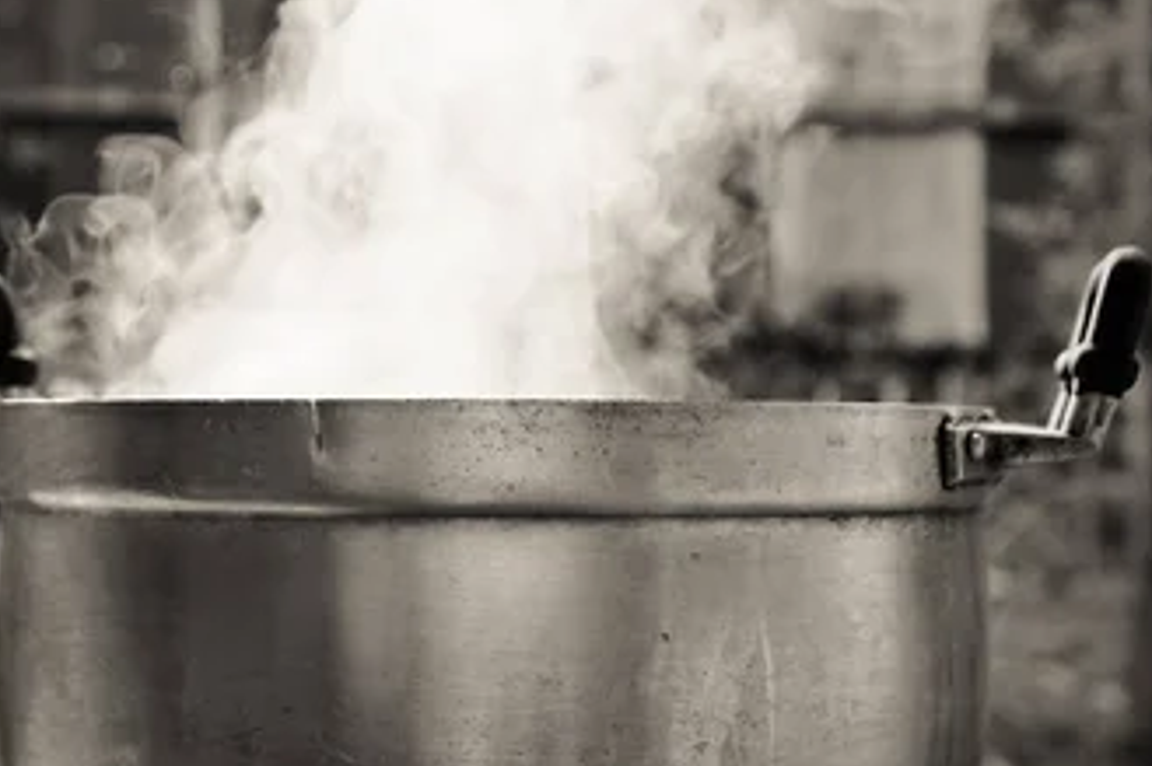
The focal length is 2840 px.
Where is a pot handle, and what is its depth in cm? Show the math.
Location: (1076, 376)
Opposite edges: (957, 484), (1150, 260)
Size in the image = √((1150 - 957)² + (484 - 260)²) = 296 px
Real size ≈ 9.6 cm
Distance = focal length × real size / size in the image = 2840 × 9.6 / 296 = 92.1 cm
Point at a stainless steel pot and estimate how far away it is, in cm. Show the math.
Location: (488, 704)
Opposite edges: (5, 694), (982, 704)
Size in the image = √((982 - 5)² + (704 - 694)²) = 977 px
Real size ≈ 28.8 cm
Distance = focal length × real size / size in the image = 2840 × 28.8 / 977 = 83.7 cm
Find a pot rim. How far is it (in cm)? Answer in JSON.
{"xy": [474, 459], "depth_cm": 81.8}
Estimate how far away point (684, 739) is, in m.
0.827
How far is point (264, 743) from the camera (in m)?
0.833
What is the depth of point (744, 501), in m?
0.835
